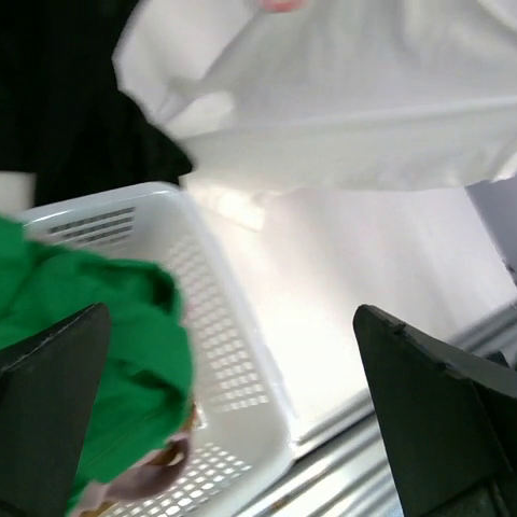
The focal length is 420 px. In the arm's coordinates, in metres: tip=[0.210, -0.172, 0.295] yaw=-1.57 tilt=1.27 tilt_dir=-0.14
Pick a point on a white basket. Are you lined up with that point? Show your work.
White basket: pixel (115, 203)
Spot straight below the gripper: (140, 367)
Error right in the picture ≈ -0.028 m
Error up in the picture ≈ 0.133 m
Picture right, in the arm's axes = (cos(yaw), sin(yaw)) = (cos(-1.57), sin(-1.57)) = (0.001, -1.000)
Picture up, in the arm's axes = (-sin(yaw), cos(yaw)) = (1.000, 0.001)
Move = error right · picture right + error up · picture up = -0.028 · (0.001, -1.000) + 0.133 · (1.000, 0.001) = (0.133, 0.028) m
Goal = tip + move = (0.210, -0.172) + (0.133, 0.028) = (0.343, -0.144) m
Length of the move = √(0.133² + 0.028²) = 0.136 m
Lined up (within 0.02 m)? 0.136 ≥ 0.02, so no
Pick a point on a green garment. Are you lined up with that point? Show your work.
Green garment: pixel (24, 311)
Spot straight below the gripper: (140, 367)
Error right in the picture ≈ -0.079 m
Error up in the picture ≈ 0.036 m
Picture right, in the arm's axes = (cos(yaw), sin(yaw)) = (cos(-1.57), sin(-1.57)) = (0.001, -1.000)
Picture up, in the arm's axes = (-sin(yaw), cos(yaw)) = (1.000, 0.001)
Move = error right · picture right + error up · picture up = -0.079 · (0.001, -1.000) + 0.036 · (1.000, 0.001) = (0.036, 0.079) m
Goal = tip + move = (0.210, -0.172) + (0.036, 0.079) = (0.246, -0.093) m
Length of the move = √(0.036² + 0.079²) = 0.087 m
Lined up (within 0.02 m)? 0.087 ≥ 0.02, so no
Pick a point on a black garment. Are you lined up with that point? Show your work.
Black garment: pixel (56, 97)
Spot straight below the gripper: (140, 367)
Error right in the picture ≈ -0.086 m
Error up in the picture ≈ 0.200 m
Picture right, in the arm's axes = (cos(yaw), sin(yaw)) = (cos(-1.57), sin(-1.57)) = (0.001, -1.000)
Picture up, in the arm's axes = (-sin(yaw), cos(yaw)) = (1.000, 0.001)
Move = error right · picture right + error up · picture up = -0.086 · (0.001, -1.000) + 0.200 · (1.000, 0.001) = (0.200, 0.086) m
Goal = tip + move = (0.210, -0.172) + (0.200, 0.086) = (0.410, -0.086) m
Length of the move = √(0.200² + 0.086²) = 0.218 m
Lined up (within 0.02 m)? 0.218 ≥ 0.02, so no
